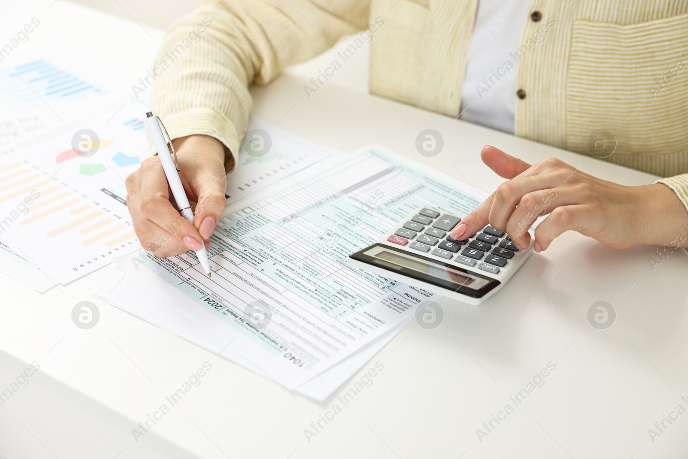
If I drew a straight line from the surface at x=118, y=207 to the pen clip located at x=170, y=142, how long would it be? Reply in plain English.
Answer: Close to 86 mm.
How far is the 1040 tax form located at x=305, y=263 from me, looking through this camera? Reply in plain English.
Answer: Looks like 586 mm.
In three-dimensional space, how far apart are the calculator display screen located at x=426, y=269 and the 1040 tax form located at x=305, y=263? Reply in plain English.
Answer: Straight line: 93 mm.
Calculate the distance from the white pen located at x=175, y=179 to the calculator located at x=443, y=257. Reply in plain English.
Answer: I'd say 211 mm.
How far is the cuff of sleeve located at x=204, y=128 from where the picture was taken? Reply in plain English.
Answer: Looks like 693 mm.
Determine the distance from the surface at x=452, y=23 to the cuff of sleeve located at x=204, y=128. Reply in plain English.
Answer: Straight line: 281 mm.
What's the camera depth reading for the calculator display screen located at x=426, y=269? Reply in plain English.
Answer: Maybe 556 mm.
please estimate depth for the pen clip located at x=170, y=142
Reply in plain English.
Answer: It's about 608 mm away.
